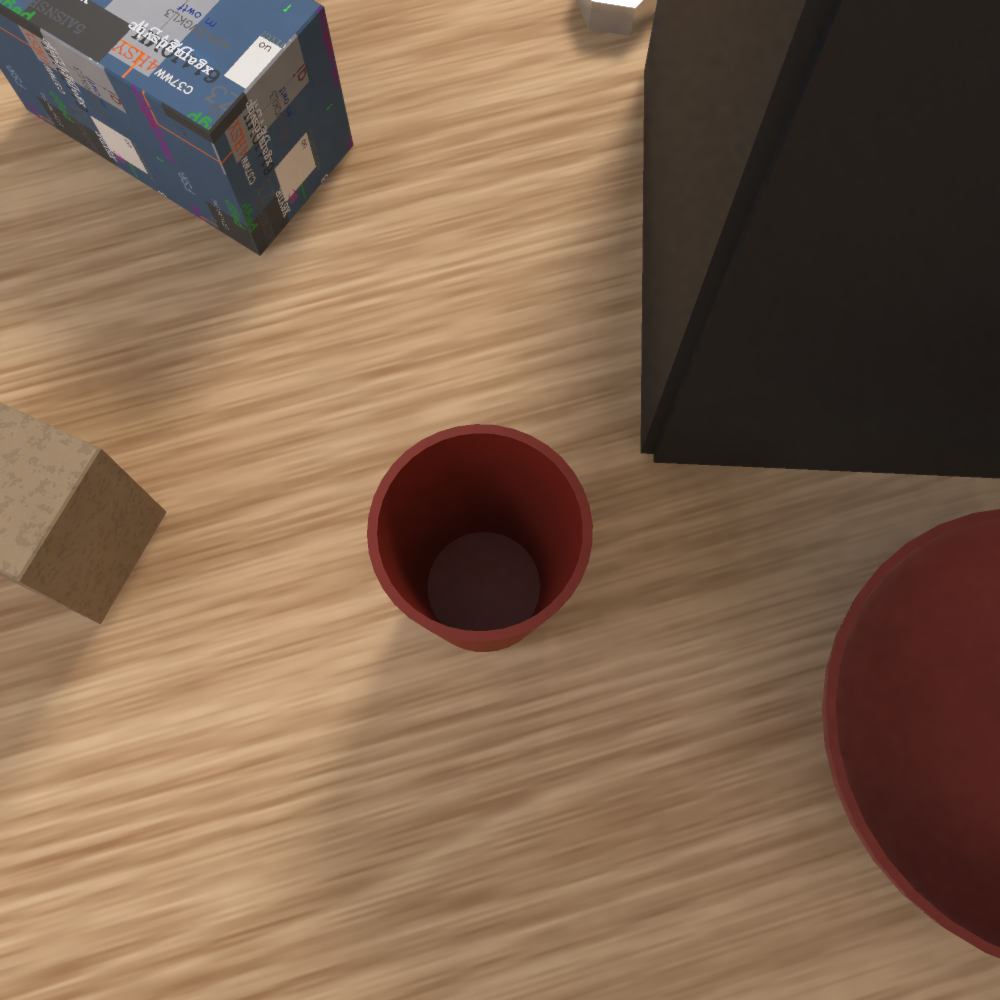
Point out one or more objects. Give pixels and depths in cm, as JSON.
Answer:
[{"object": "cup", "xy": [480, 535], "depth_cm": 39.3}]

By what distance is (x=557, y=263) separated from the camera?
43.1 cm

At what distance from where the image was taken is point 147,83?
0.362m

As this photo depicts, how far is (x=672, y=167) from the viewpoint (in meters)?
0.353

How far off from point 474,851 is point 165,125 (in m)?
0.275

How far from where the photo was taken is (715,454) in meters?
0.394

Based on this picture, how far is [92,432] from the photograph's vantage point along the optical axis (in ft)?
1.343

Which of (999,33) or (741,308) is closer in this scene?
(999,33)

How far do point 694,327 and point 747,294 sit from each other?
0.029 m

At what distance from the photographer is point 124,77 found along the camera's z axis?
363 mm

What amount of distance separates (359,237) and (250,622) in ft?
0.535

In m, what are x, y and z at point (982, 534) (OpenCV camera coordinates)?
(0.164, 0.012, 0.361)

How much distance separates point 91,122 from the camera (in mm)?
417

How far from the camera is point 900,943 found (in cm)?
35.4

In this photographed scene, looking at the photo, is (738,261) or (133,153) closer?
(738,261)

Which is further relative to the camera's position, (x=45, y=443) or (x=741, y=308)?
(x=45, y=443)

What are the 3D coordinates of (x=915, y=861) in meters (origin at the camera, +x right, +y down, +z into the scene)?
(0.135, 0.118, 0.346)

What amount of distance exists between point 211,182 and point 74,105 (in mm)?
71
